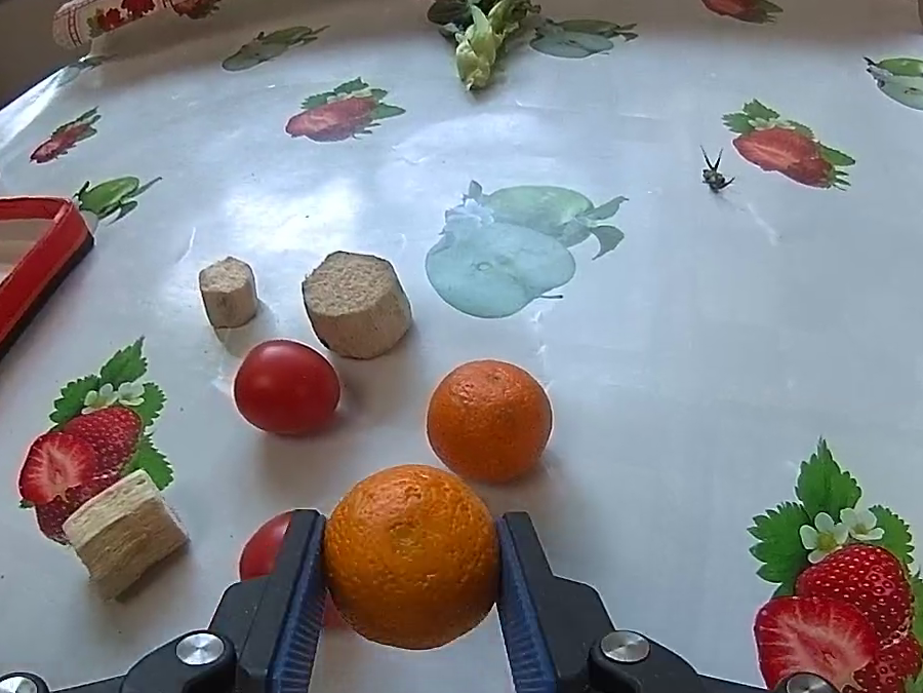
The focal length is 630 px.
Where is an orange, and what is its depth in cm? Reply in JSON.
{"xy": [409, 546], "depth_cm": 10.3}
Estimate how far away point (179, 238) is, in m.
0.307
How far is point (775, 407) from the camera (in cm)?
18.6
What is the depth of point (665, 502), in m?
0.173
